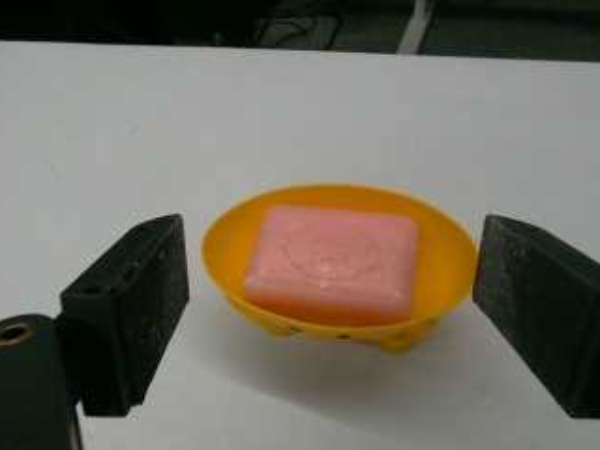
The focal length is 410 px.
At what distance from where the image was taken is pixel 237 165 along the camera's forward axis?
0.305 metres

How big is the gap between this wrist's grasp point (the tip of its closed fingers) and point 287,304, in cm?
7.3

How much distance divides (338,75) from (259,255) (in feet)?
0.715

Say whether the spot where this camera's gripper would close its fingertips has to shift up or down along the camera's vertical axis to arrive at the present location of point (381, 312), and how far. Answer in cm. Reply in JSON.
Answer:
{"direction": "down", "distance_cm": 2.8}

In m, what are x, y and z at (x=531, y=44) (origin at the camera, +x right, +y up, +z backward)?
(0.697, 0.545, -1.222)

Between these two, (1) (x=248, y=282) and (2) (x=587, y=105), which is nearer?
(1) (x=248, y=282)

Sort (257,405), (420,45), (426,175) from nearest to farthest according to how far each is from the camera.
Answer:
(257,405) < (426,175) < (420,45)

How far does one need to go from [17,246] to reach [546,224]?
0.356 meters

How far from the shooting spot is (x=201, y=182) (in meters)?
0.301

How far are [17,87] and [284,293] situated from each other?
418 mm

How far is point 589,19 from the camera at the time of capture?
124.7cm

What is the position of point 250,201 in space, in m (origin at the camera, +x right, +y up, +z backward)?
(-0.026, 0.012, -0.210)

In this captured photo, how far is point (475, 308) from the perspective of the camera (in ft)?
0.710

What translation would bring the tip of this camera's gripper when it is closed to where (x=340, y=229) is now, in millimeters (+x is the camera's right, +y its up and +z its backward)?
(11, 6, -79)

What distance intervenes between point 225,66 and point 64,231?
204 mm

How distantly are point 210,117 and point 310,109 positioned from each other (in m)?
0.085

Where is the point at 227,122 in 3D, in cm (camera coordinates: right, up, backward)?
(-5.9, 8.4, -33.5)

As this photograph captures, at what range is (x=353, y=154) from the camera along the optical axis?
29.2 centimetres

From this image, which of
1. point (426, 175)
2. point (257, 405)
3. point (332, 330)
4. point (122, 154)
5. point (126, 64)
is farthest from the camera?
point (126, 64)

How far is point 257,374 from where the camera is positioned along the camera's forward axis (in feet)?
0.705

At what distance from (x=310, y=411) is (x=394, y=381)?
0.044 meters

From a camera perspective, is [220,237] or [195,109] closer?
[220,237]

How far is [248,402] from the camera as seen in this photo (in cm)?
20.7

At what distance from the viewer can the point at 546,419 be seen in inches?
7.21

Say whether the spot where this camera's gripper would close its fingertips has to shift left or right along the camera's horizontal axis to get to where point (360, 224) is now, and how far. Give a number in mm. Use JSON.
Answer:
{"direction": "right", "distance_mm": 21}

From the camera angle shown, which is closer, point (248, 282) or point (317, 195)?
point (248, 282)

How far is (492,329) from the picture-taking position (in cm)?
20.9
